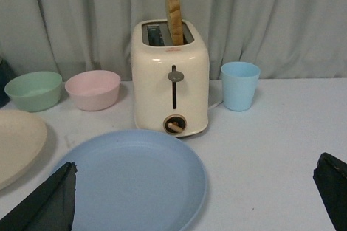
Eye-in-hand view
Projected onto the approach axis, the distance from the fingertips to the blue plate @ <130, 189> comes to 22.3 centimeters.
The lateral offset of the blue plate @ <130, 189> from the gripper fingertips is 5.0 centimeters to the left.
